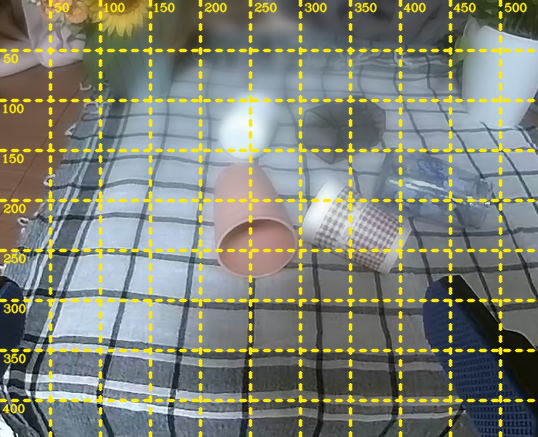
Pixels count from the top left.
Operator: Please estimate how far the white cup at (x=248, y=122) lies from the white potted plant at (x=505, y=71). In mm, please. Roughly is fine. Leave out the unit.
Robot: 380
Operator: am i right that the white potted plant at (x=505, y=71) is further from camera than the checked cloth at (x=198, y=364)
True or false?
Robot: true
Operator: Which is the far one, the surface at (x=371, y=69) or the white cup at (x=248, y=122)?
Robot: surface at (x=371, y=69)
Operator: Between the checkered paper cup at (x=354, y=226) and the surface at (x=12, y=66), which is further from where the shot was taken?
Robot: surface at (x=12, y=66)
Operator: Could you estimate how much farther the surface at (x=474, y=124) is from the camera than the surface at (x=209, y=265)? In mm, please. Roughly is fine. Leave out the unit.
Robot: 213
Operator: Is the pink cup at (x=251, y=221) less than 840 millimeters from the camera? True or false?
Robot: true
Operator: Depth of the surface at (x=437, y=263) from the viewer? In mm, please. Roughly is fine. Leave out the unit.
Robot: 483
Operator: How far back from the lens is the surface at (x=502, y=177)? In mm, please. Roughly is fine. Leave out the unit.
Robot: 591
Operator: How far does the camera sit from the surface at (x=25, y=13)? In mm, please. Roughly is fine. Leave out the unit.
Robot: 715
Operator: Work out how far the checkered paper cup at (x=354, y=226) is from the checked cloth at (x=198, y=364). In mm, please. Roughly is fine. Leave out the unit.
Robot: 187
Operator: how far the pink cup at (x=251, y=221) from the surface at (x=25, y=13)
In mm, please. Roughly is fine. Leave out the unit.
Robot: 596
